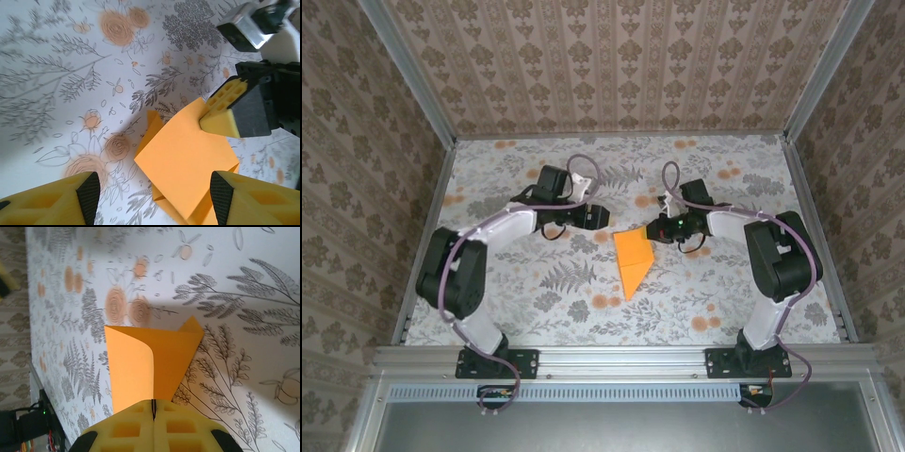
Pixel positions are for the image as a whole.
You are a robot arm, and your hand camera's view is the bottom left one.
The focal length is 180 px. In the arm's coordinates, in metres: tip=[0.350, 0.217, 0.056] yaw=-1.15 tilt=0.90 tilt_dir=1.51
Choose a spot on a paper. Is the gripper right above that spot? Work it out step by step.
Paper: at (141, 363)
Where the gripper would land: (202, 388)
Error right in the image ≈ -0.027 m
Error up in the image ≈ 0.018 m
Image right, in the arm's axes = (cos(yaw), sin(yaw)) = (cos(-1.15), sin(-1.15)) = (0.408, -0.913)
Image up, in the arm's axes = (-sin(yaw), cos(yaw)) = (0.913, 0.408)
Move = error right * image right + error up * image up = -0.027 * (0.408, -0.913) + 0.018 * (0.913, 0.408) = (0.005, 0.032) m
New position = tip + move = (0.350, 0.217) + (0.005, 0.032) = (0.355, 0.249) m
Distance to move = sqrt(0.005^2 + 0.032^2) = 0.032 m
Lined up (within 0.02 m)? 0.032 >= 0.02, so no
